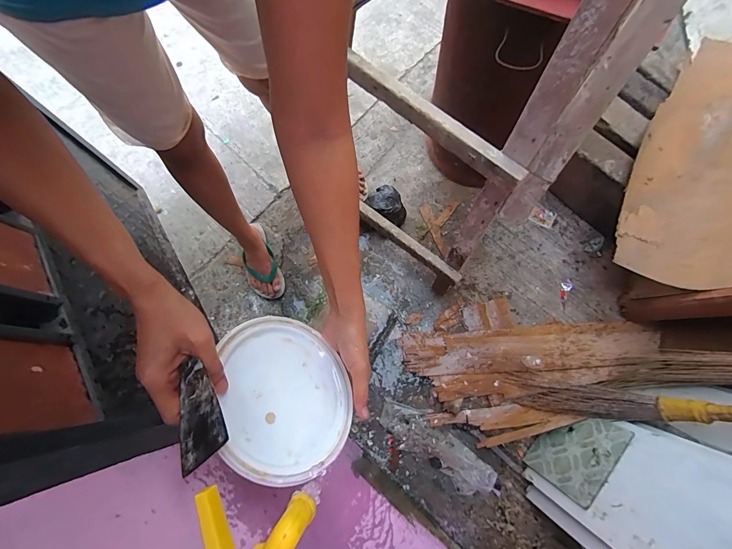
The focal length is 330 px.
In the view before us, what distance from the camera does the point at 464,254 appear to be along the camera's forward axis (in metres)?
0.816

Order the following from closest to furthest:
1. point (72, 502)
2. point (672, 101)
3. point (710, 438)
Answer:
point (72, 502) < point (710, 438) < point (672, 101)

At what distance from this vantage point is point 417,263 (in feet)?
3.592

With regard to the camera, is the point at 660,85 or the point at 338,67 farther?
the point at 660,85

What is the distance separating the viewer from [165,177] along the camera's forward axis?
3.817 feet

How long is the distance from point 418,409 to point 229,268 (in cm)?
72.2

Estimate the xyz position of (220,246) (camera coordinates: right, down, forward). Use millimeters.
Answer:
(-469, -89, 1079)

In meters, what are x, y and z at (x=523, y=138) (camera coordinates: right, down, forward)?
(0.238, -0.204, 0.504)

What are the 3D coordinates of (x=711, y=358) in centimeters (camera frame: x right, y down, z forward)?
(76.8, 18.6, 74.3)

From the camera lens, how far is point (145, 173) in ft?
3.708

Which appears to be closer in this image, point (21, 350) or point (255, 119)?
point (21, 350)

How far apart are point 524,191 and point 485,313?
0.524 meters

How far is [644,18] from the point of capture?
418 millimetres

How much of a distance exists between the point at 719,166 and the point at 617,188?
26.5cm

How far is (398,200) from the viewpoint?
1.061 m

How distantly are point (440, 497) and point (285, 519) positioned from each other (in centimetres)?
85.5

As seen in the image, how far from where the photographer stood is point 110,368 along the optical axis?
1.490 ft

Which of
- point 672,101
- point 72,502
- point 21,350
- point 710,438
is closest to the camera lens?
point 72,502

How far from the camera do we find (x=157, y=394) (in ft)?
0.966

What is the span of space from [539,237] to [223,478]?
1089 millimetres

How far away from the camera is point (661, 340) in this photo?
937 millimetres

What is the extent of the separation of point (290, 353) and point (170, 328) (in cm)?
14.8

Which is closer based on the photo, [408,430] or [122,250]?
[122,250]
